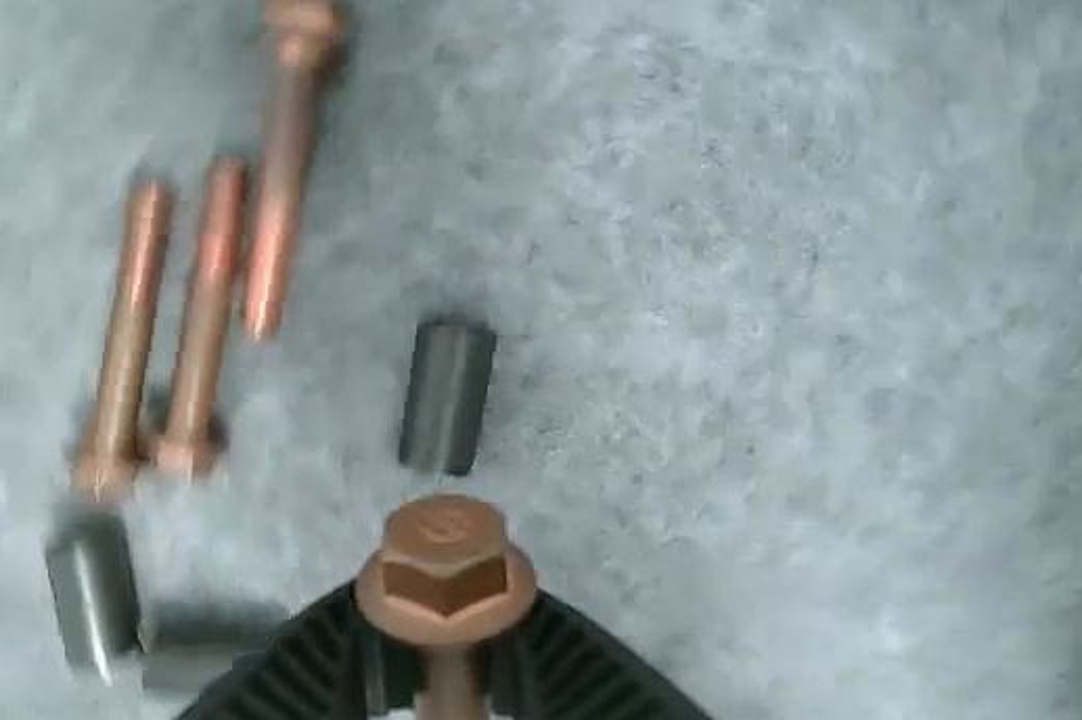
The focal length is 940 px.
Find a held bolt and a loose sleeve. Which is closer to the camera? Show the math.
Held bolt: pixel (442, 585), depth ≈ 10.6 cm
Loose sleeve: pixel (448, 396), depth ≈ 20.9 cm
Compare the depths: 10.6 < 20.9
Closer: held bolt
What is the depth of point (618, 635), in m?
0.237
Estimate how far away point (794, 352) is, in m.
0.217
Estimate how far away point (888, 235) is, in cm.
20.9
